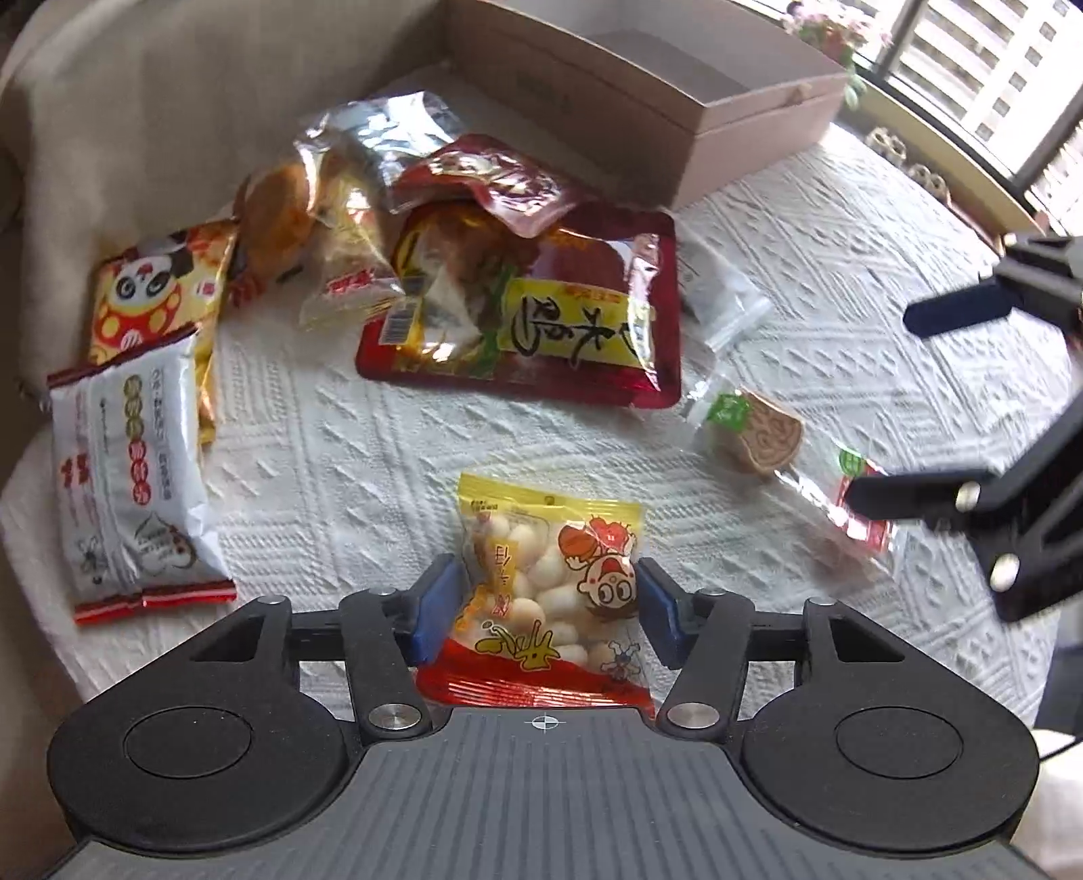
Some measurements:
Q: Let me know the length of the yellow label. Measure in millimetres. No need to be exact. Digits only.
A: 51
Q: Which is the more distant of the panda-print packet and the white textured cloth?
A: white textured cloth
